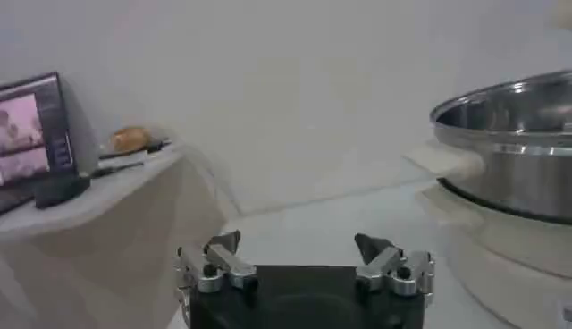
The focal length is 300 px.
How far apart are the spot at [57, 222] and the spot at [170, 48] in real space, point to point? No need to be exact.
Estimated: 43 cm.
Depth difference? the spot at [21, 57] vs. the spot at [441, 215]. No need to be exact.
Estimated 40 cm.
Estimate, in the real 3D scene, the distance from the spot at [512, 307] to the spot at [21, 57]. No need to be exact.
I'd say 105 cm.
